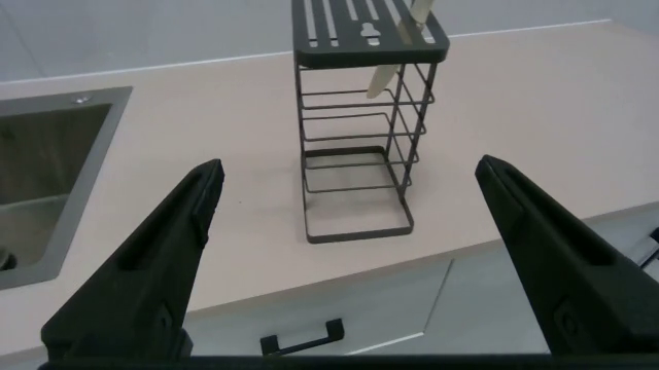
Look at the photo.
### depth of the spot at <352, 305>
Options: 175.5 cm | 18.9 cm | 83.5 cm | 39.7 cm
39.7 cm

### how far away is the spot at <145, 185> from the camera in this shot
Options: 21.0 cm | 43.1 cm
43.1 cm

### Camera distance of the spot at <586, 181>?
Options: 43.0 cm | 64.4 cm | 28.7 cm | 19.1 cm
43.0 cm

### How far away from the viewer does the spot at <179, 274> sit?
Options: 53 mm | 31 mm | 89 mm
89 mm

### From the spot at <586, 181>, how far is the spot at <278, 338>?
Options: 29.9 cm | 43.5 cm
43.5 cm

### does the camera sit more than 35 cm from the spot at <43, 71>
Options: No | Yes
Yes

